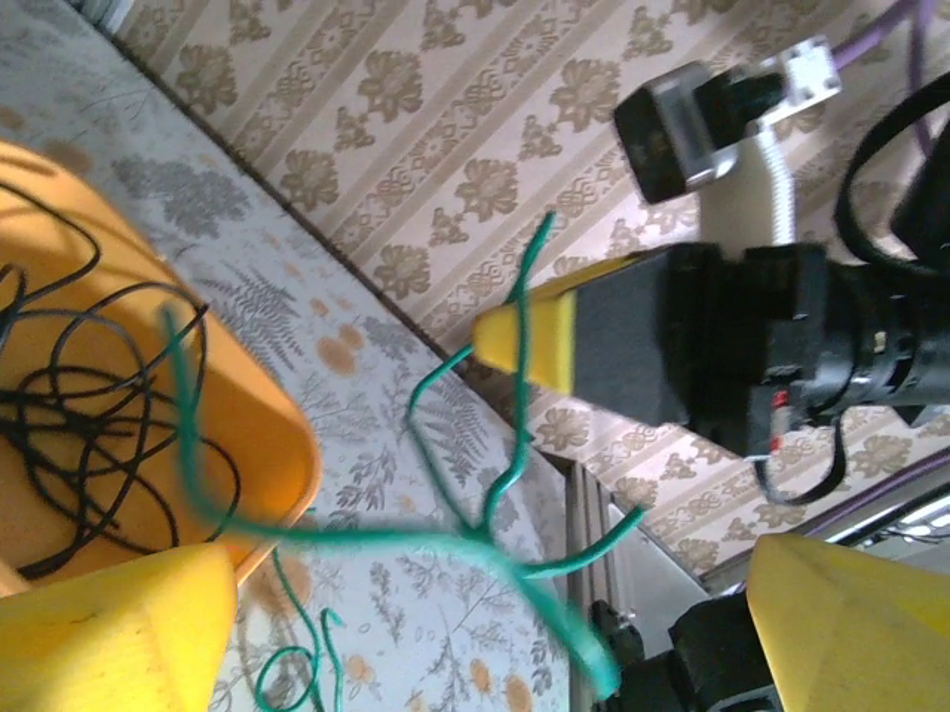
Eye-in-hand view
how far ahead of the gripper tips is the orange bin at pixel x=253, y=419 along its axis
A: 10 cm
B: 98 cm
C: 21 cm
D: 45 cm
Answer:
C: 21 cm
Along the approach vector, what's the offset from the TCP to the floral-printed table covering at pixel x=437, y=637?
A: 42 cm
B: 20 cm
C: 88 cm
Answer:
B: 20 cm
can u tell if the floral-printed table covering at pixel x=437, y=637 is left or right of gripper
A: left
B: right
Answer:
A: left
Looking at this wrist-camera photo, should the end effector go up or down to be pointed right at the floral-printed table covering at pixel x=437, y=637?
A: up
B: down
Answer:
B: down
side-to-side offset of the orange bin from fingertips
A: right 13 cm
B: left 13 cm
Answer:
B: left 13 cm
